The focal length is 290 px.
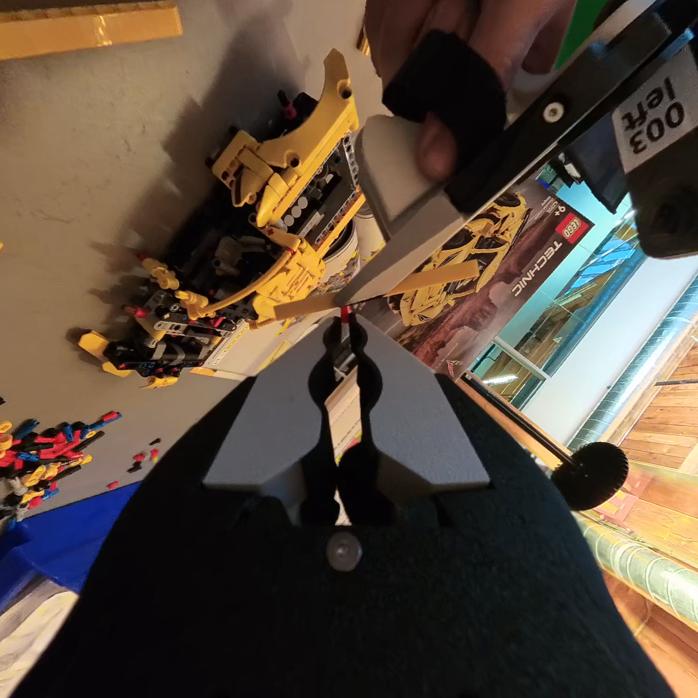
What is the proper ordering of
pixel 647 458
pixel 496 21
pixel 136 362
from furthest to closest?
pixel 647 458 > pixel 136 362 > pixel 496 21

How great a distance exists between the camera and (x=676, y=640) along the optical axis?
2.04m

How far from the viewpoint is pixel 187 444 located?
0.07 meters

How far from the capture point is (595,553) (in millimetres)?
2035

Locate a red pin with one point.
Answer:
[345,312]

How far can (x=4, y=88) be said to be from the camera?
10.3cm

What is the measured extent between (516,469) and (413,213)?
10.1 cm

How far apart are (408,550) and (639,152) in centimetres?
20.2

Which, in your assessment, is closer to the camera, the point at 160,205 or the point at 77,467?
the point at 160,205

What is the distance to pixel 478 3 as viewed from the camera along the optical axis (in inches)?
4.11

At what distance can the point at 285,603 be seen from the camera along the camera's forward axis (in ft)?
0.14

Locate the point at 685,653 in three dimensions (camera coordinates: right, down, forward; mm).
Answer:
(2260, 2050, 1969)

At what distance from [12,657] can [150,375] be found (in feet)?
0.97

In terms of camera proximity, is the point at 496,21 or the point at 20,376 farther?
the point at 20,376

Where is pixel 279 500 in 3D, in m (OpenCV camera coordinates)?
(-0.015, 0.033, 0.064)

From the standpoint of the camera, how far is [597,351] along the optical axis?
3678 millimetres

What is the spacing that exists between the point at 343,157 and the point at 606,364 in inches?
181.02

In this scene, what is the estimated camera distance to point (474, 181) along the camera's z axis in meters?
0.11
